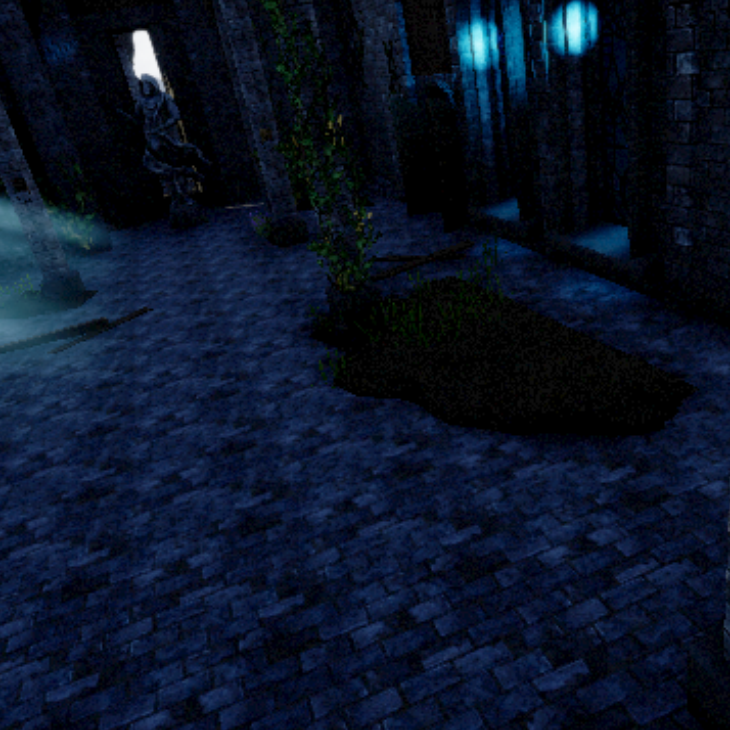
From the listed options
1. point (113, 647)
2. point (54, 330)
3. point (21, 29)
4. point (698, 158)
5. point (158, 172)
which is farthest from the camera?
point (158, 172)

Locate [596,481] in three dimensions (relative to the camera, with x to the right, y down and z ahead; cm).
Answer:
(202, 101, 551)

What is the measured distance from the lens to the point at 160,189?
21707 millimetres

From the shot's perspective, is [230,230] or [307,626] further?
[230,230]

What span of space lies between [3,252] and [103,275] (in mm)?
3942

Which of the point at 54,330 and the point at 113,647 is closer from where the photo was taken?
the point at 113,647

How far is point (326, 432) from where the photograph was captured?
7227mm

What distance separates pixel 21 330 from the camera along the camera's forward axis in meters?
13.1

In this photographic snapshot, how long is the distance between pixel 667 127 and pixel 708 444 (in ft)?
13.1

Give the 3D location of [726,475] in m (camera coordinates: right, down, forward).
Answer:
(3.04, 0.92, 5.23)

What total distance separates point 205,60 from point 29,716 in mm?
19690

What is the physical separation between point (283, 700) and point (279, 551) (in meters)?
1.48

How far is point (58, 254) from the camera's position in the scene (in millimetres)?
14163

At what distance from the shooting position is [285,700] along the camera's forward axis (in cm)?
422

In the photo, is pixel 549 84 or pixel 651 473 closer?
pixel 651 473

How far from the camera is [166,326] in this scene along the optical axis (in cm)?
1167

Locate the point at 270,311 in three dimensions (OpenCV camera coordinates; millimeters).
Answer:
(-1550, -898, 11311)

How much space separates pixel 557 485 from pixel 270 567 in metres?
2.52

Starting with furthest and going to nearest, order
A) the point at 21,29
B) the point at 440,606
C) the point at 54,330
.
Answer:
the point at 21,29 > the point at 54,330 > the point at 440,606

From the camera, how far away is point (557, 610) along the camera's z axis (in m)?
4.37

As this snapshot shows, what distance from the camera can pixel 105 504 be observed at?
6820mm

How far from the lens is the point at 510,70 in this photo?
10.2 metres

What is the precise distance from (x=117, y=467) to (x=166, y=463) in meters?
0.59
